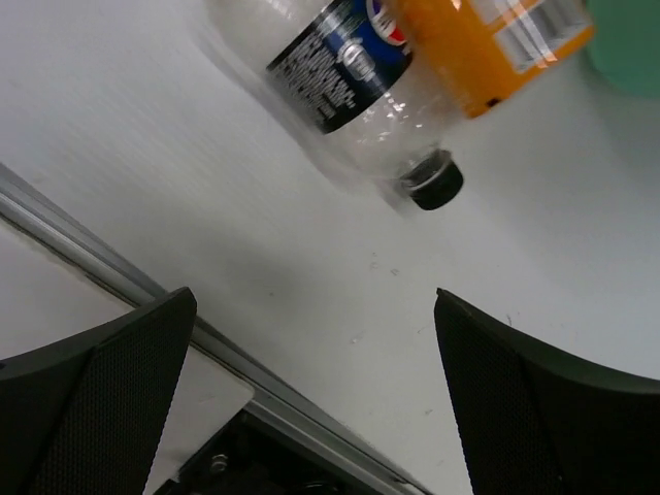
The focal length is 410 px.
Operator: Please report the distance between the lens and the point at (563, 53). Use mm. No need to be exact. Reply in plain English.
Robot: The point at (563, 53) sits about 162 millimeters away.
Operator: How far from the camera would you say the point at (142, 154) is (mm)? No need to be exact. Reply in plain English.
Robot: Estimated at 214 millimeters.
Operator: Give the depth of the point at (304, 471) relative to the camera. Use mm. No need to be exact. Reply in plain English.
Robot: That's 303 millimeters.
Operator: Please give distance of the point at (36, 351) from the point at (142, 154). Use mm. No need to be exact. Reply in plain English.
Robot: Looks like 148 millimeters.
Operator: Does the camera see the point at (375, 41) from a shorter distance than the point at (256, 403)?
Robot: Yes.
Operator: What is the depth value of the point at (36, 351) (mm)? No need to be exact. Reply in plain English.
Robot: Looks like 91 millimeters.
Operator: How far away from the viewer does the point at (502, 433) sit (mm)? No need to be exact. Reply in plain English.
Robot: Close to 91 millimeters.
